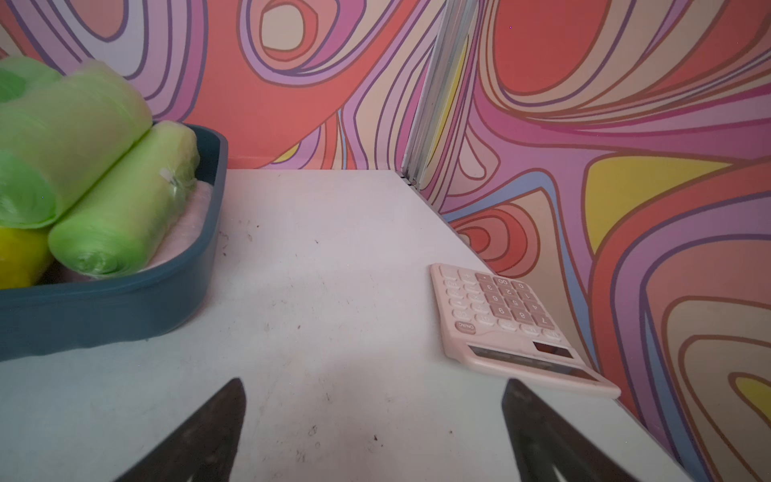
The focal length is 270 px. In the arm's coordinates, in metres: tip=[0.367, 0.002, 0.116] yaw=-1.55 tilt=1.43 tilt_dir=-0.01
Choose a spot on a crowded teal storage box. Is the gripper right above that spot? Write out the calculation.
Crowded teal storage box: at (54, 318)
Going straight down, the gripper lands: below the image
Error right in the image ≈ -0.165 m
Error up in the image ≈ 0.045 m
Image right, in the arm's axes = (cos(yaw), sin(yaw)) = (cos(-1.55), sin(-1.55)) = (0.021, -1.000)
Image up, in the arm's axes = (-sin(yaw), cos(yaw)) = (1.000, 0.021)
Move = error right × image right + error up × image up = -0.165 × (0.021, -1.000) + 0.045 × (1.000, 0.021) = (0.042, 0.166) m
Goal = tip + move = (0.367, 0.002) + (0.042, 0.166) = (0.409, 0.168) m
Distance to move = √(0.042² + 0.166²) = 0.171 m
Lined up (within 0.02 m)? 0.171 ≥ 0.02, so no
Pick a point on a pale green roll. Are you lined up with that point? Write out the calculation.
Pale green roll: at (105, 238)
Going straight down, the gripper lands: below the image
Error right in the image ≈ -0.158 m
Error up in the image ≈ 0.081 m
Image right, in the arm's axes = (cos(yaw), sin(yaw)) = (cos(-1.55), sin(-1.55)) = (0.021, -1.000)
Image up, in the arm's axes = (-sin(yaw), cos(yaw)) = (1.000, 0.021)
Move = error right × image right + error up × image up = -0.158 × (0.021, -1.000) + 0.081 × (1.000, 0.021) = (0.078, 0.160) m
Goal = tip + move = (0.367, 0.002) + (0.078, 0.160) = (0.445, 0.162) m
Distance to move = √(0.078² + 0.160²) = 0.178 m
Lined up (within 0.02 m)? 0.178 ≥ 0.02, so no
